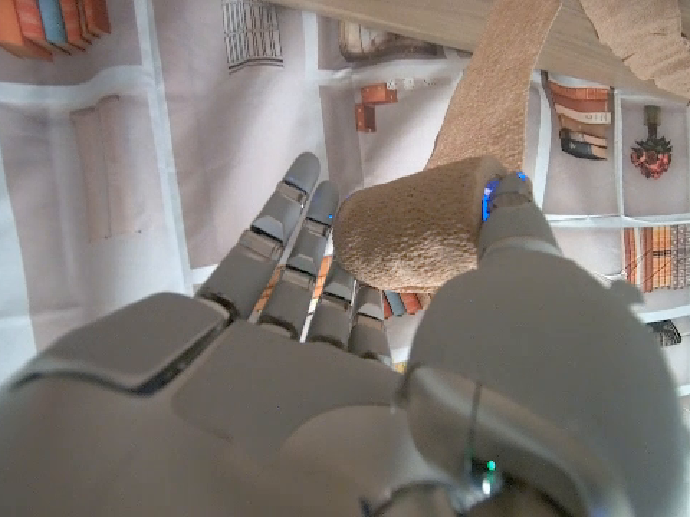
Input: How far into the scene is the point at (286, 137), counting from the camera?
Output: It's roughly 39.9 cm from the lens.
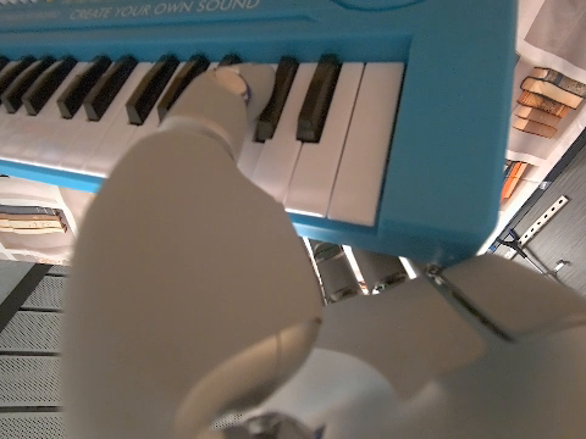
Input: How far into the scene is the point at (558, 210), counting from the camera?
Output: It's roughly 137.6 cm from the lens.
